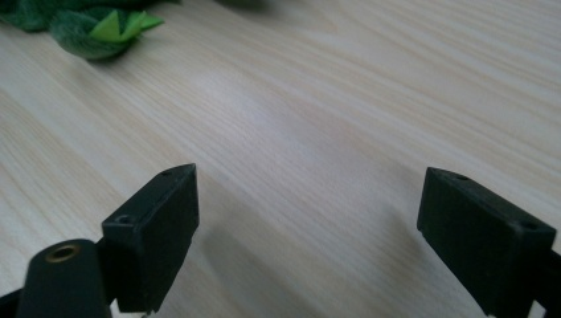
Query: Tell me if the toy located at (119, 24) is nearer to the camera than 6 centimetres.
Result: No
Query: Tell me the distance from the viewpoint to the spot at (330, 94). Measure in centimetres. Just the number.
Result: 13.7
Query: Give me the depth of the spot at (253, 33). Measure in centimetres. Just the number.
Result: 15.6
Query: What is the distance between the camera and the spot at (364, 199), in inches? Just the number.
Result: 4.5
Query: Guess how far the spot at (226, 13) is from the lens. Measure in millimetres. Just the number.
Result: 163
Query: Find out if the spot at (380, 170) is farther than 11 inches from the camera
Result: No
